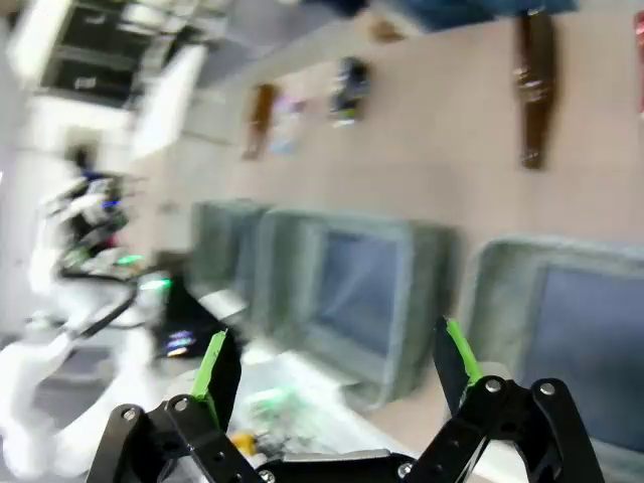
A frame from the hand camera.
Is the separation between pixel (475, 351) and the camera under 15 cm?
no
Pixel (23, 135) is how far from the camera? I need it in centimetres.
347.8
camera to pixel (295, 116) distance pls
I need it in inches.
28.9
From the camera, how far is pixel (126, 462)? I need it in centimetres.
7.0
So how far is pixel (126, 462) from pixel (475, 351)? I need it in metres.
0.346
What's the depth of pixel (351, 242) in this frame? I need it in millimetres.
547
